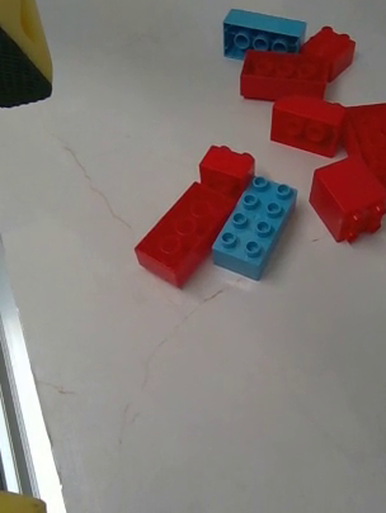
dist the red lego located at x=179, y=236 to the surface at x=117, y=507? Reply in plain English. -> I'd say 16 centimetres.
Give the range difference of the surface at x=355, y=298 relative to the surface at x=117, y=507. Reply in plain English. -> By about 5 centimetres.
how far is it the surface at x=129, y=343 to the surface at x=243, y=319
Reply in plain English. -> It comes to 7 centimetres.
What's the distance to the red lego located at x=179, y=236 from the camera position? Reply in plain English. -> The red lego located at x=179, y=236 sits about 31 centimetres away.
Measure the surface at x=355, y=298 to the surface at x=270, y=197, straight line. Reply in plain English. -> Best guess: 8 centimetres.
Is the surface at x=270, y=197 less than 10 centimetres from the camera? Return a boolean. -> False
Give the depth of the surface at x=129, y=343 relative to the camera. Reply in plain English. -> Looks like 30 centimetres.
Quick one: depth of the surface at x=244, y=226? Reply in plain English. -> Approximately 31 centimetres.
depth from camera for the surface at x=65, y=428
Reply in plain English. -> Depth: 27 centimetres.
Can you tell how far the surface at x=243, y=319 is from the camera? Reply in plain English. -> 30 centimetres, roughly.
